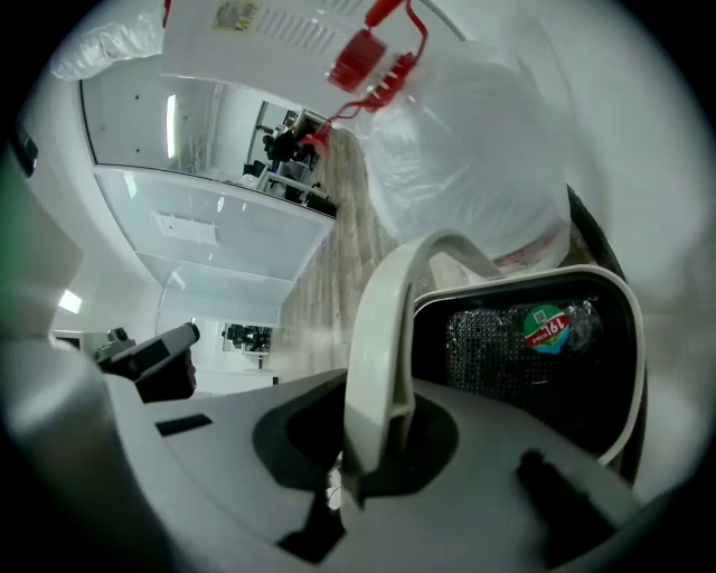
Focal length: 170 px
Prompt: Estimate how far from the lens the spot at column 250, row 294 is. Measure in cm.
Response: 264 cm

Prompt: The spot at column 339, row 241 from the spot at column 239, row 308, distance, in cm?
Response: 270 cm

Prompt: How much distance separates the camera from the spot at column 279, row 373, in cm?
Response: 260 cm

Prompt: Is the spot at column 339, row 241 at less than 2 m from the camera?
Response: Yes

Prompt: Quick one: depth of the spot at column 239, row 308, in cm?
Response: 276 cm

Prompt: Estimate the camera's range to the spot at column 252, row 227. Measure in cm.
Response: 134 cm

